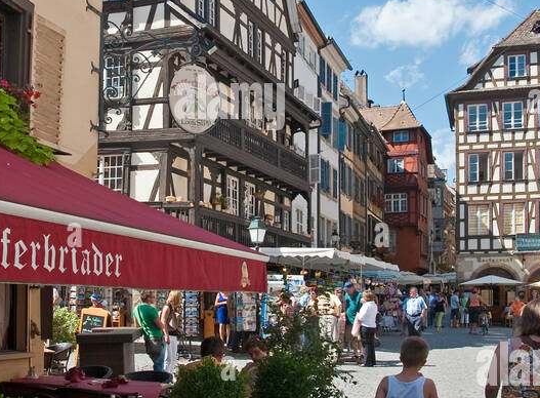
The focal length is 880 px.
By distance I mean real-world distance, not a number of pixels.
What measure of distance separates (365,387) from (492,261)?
31390 mm

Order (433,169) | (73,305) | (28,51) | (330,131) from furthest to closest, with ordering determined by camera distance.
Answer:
(433,169)
(330,131)
(73,305)
(28,51)

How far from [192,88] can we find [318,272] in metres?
11.2

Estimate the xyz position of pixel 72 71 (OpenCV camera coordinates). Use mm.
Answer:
(-2546, -1642, 11101)

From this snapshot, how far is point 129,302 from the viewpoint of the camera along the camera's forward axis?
2153cm

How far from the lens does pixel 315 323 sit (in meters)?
9.16

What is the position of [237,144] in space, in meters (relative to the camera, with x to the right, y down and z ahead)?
(-0.90, -1.49, 23.62)

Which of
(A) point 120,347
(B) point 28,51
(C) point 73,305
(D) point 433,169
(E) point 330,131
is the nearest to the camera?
(B) point 28,51

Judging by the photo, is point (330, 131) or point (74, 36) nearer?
point (74, 36)

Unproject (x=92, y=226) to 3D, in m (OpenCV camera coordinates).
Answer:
(-1.08, 0.16, 5.29)

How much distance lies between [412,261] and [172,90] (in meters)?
43.2

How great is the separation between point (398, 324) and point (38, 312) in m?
28.6

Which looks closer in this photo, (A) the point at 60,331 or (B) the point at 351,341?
(A) the point at 60,331

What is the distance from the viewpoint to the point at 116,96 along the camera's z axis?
21194mm

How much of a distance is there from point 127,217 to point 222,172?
56.6 ft

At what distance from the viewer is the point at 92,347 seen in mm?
15186

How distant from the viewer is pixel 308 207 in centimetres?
3638

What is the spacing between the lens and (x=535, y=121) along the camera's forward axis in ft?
150

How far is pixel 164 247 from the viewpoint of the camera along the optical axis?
6317 millimetres

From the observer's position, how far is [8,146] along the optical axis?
8414 mm

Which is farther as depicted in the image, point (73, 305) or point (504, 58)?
point (504, 58)

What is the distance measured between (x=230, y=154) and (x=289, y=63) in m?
8.58

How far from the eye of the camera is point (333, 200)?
40902 millimetres
